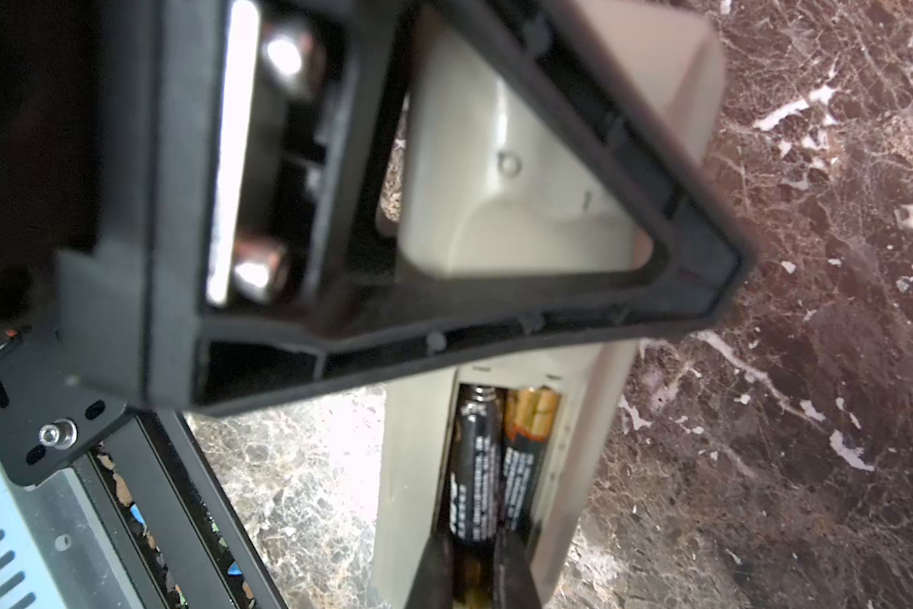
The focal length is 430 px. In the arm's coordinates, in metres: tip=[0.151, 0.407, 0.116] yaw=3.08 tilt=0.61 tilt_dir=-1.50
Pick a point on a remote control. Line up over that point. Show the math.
Remote control: pixel (523, 215)
Going straight down, the gripper lands at: (482, 461)
Offset right in the picture ≈ 0.012 m
Offset up in the picture ≈ 0.060 m
Picture right, in the arm's axes = (cos(yaw), sin(yaw)) = (cos(3.08), sin(3.08)) = (-0.998, 0.062)
Picture up, in the arm's axes = (-sin(yaw), cos(yaw)) = (-0.062, -0.998)
Move = offset right * picture right + offset up * picture up = 0.012 * (-0.998, 0.062) + 0.060 * (-0.062, -0.998) = (-0.016, -0.059) m
New position = tip + move = (0.151, 0.407) + (-0.016, -0.059) = (0.135, 0.348) m
Distance to move = sqrt((-0.016)^2 + (-0.059)^2) = 0.061 m
Already lined up (within 0.02 m)? 0.061 >= 0.02, so no
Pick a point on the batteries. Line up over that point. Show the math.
Batteries: pixel (472, 473)
Going straight down, the gripper lands at: (482, 461)
Offset right in the picture ≈ 0.003 m
Offset up in the picture ≈ 0.018 m (as if seen from straight overhead; perspective puts the point's pixel below the landing spot)
Picture right, in the arm's axes = (cos(yaw), sin(yaw)) = (cos(3.08), sin(3.08)) = (-0.998, 0.062)
Picture up, in the arm's axes = (-sin(yaw), cos(yaw)) = (-0.062, -0.998)
Move = offset right * picture right + offset up * picture up = 0.003 * (-0.998, 0.062) + 0.018 * (-0.062, -0.998) = (-0.004, -0.018) m
New position = tip + move = (0.151, 0.407) + (-0.004, -0.018) = (0.147, 0.389) m
Distance to move = sqrt((-0.004)^2 + (-0.018)^2) = 0.018 m
Already lined up (within 0.02 m)? 0.018 < 0.02, so yes
